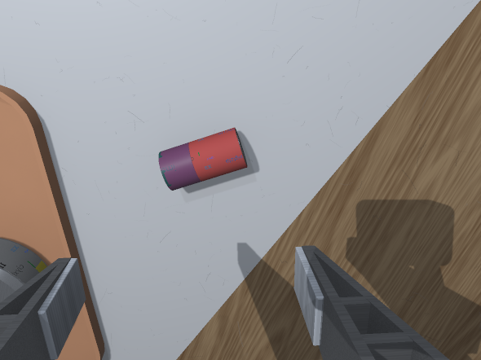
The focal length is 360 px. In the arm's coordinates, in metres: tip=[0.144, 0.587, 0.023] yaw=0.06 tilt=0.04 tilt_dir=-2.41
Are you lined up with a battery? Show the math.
Battery: pixel (202, 160)
Going straight down, the gripper lands at: (204, 157)
Offset right in the image ≈ -0.001 m
Offset up in the image ≈ -0.001 m
Image right, in the arm's axes = (cos(yaw), sin(yaw)) = (cos(0.06), sin(0.06)) = (0.998, 0.060)
Image up, in the arm's axes = (-sin(yaw), cos(yaw)) = (-0.060, 0.998)
Move = offset right × image right + offset up × image up = -0.001 × (0.998, 0.060) + (-0.001) × (-0.060, 0.998) = (-0.001, -0.001) m
Goal = tip + move = (0.144, 0.587) + (-0.001, -0.001) = (0.143, 0.586) m
Distance to move = √((-0.001)² + (-0.001)²) = 0.001 m
Lined up (within 0.02 m)? 0.001 < 0.02, so yes
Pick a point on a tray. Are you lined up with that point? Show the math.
Tray: pixel (18, 195)
Going straight down, the gripper lands at: (204, 157)
Offset right in the image ≈ -0.130 m
Offset up in the image ≈ -0.030 m
Image right, in the arm's axes = (cos(yaw), sin(yaw)) = (cos(0.06), sin(0.06)) = (0.998, 0.060)
Image up, in the arm's axes = (-sin(yaw), cos(yaw)) = (-0.060, 0.998)
Move = offset right × image right + offset up × image up = -0.130 × (0.998, 0.060) + (-0.030) × (-0.060, 0.998) = (-0.128, -0.038) m
Goal = tip + move = (0.144, 0.587) + (-0.128, -0.038) = (0.016, 0.549) m
Distance to move = √((-0.128)² + (-0.038)²) = 0.134 m
Lined up (within 0.02 m)? 0.134 ≥ 0.02, so no
